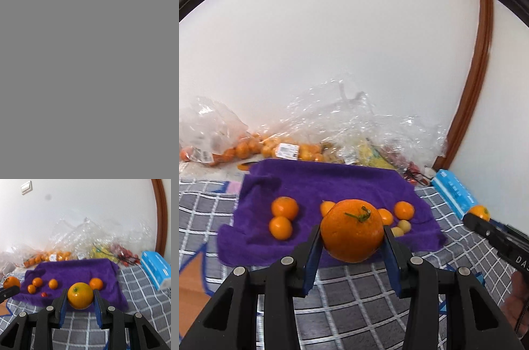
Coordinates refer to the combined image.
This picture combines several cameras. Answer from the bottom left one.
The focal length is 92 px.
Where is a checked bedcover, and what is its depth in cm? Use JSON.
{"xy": [153, 306], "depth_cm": 17.0}
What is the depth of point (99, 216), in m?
0.420
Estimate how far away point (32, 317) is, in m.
0.065
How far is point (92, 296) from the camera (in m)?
0.102
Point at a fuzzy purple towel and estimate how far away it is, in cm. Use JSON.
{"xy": [76, 272], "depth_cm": 37.2}
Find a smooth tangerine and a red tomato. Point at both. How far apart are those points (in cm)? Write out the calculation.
Smooth tangerine: at (80, 295), depth ≈ 9.5 cm
Red tomato: at (44, 294), depth ≈ 26.6 cm
Gap across the image ≈ 12.7 cm
Depth gap = 26.6 - 9.5 = 17.1 cm
Distance = √(gap across the image² + depth gap²) = √(12.7² + 17.1²) = 21.3 cm
